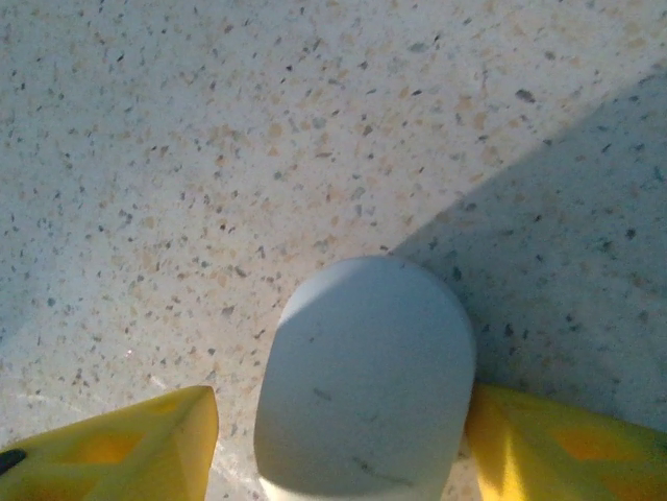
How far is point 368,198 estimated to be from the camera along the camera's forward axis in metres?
0.104

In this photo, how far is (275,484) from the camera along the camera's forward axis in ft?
0.267

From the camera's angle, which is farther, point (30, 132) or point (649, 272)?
point (30, 132)

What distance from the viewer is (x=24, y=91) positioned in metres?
0.148

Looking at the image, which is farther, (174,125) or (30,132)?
(30,132)

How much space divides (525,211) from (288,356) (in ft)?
0.202

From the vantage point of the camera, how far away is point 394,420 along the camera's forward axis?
2.85 inches

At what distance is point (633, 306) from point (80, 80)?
0.175 m

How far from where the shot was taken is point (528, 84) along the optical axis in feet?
0.305

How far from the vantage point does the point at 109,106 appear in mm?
135

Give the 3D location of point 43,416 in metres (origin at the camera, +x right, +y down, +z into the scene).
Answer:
(-0.101, 0.056, 0.140)

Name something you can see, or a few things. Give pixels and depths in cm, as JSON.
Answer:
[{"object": "closed white charging case", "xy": [365, 386], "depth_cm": 7.4}]

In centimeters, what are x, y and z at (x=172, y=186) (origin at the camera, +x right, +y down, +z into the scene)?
(-5.0, -2.1, 12.5)

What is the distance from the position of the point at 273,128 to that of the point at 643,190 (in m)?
0.090

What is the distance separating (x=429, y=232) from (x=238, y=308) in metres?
0.057

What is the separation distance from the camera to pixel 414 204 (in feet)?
0.330

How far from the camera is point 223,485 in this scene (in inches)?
4.55

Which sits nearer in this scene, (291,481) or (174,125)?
(291,481)
